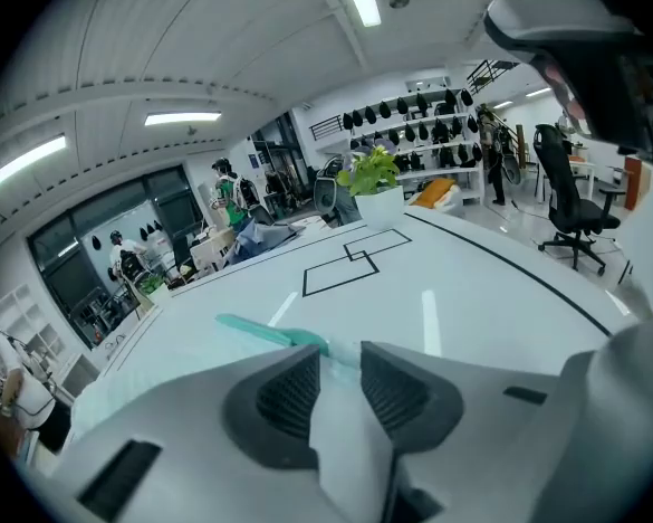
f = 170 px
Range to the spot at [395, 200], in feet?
Around 0.9 feet.
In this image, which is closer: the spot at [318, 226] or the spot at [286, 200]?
The spot at [318, 226].
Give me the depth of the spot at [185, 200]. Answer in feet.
Around 10.1 feet.
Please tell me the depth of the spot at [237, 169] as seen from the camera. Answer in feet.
Around 13.2 feet.
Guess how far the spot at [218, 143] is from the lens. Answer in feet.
Around 11.0 feet.
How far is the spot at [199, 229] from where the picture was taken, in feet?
Around 11.1 feet.
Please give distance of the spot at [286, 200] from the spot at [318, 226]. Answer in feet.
Around 16.1 feet.
